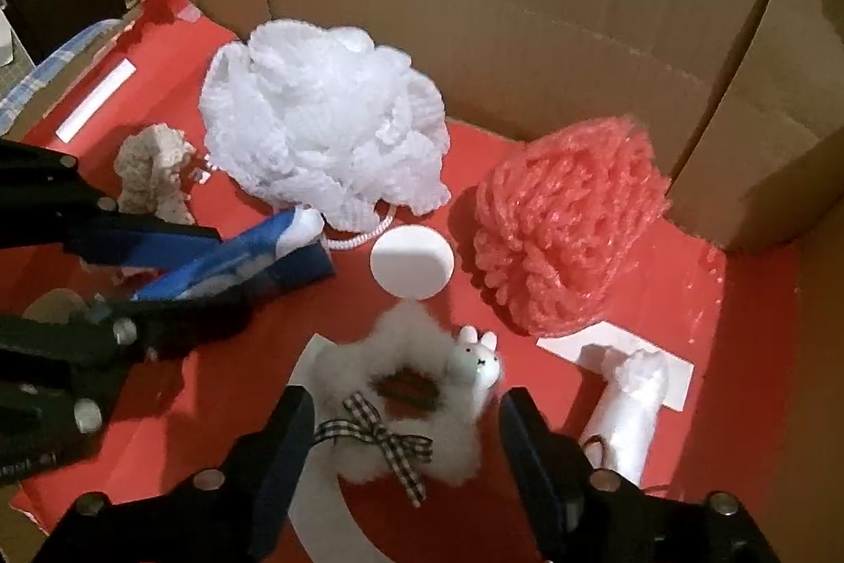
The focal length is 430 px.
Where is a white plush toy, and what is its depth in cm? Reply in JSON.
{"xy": [466, 366], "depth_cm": 12.4}
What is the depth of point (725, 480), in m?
0.10
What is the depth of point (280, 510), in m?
0.08
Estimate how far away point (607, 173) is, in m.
0.12
